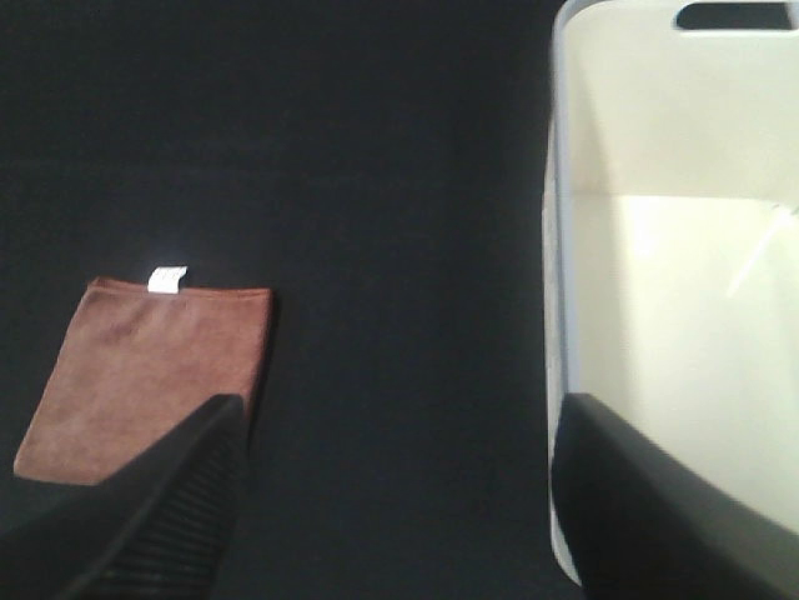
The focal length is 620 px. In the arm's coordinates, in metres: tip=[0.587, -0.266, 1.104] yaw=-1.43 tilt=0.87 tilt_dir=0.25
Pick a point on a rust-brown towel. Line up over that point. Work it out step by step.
Rust-brown towel: at (145, 356)
Where the gripper would land: (448, 571)
Error right in the picture ≈ -0.242 m
Error up in the picture ≈ 0.161 m
Picture right, in the arm's axes = (cos(yaw), sin(yaw)) = (cos(-1.43), sin(-1.43)) = (0.140, -0.990)
Picture up, in the arm's axes = (-sin(yaw), cos(yaw)) = (0.990, 0.140)
Move = error right × picture right + error up × picture up = -0.242 × (0.140, -0.990) + 0.161 × (0.990, 0.140) = (0.126, 0.262) m
Target = tip + move = (0.587, -0.266) + (0.126, 0.262) = (0.713, -0.004) m
Distance to move = √(0.126² + 0.262²) = 0.291 m
Already lined up (within 0.02 m)? 0.291 ≥ 0.02, so no
